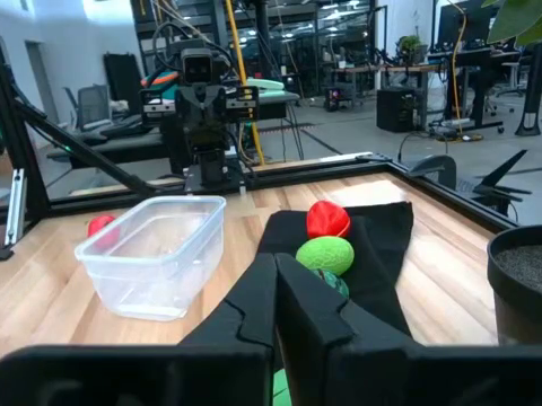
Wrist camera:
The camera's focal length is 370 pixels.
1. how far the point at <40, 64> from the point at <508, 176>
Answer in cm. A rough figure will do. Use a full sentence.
In the real scene, the point at <40, 64> and the point at <508, 176> are separated by 528 cm, point to point.
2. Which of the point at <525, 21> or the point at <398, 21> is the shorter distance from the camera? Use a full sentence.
The nearer to the camera, of the point at <525, 21> and the point at <398, 21>, is the point at <525, 21>.
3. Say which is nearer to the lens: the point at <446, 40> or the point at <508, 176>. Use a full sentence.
In the depth comparison of the point at <446, 40> and the point at <508, 176>, the closer one is the point at <508, 176>.
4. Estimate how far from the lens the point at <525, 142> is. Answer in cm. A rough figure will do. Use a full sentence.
The range from the camera to the point at <525, 142> is 388 cm.
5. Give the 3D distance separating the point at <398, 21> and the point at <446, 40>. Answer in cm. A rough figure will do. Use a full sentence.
The actual distance between the point at <398, 21> and the point at <446, 40> is close to 87 cm.
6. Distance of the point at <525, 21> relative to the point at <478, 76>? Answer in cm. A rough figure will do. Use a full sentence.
The direct distance between the point at <478, 76> and the point at <525, 21> works out to 472 cm.
